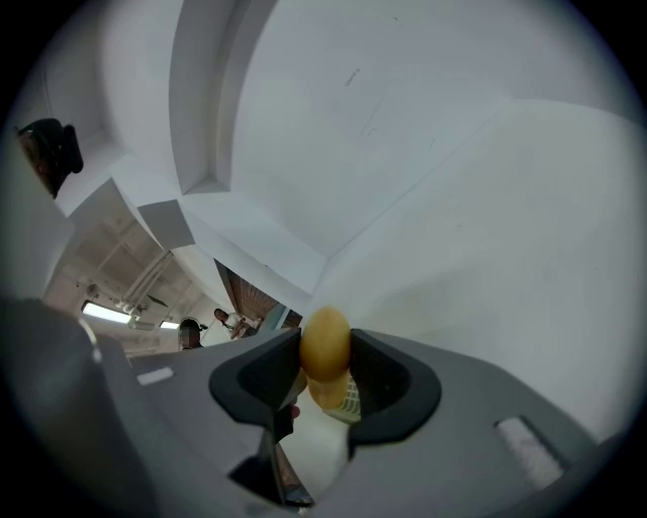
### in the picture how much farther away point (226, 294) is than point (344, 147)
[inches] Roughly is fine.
73 inches

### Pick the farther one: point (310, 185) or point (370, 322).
point (310, 185)

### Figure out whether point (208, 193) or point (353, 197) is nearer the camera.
point (353, 197)

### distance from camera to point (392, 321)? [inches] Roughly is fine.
8 inches

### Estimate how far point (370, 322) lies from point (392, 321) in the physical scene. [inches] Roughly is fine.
2 inches

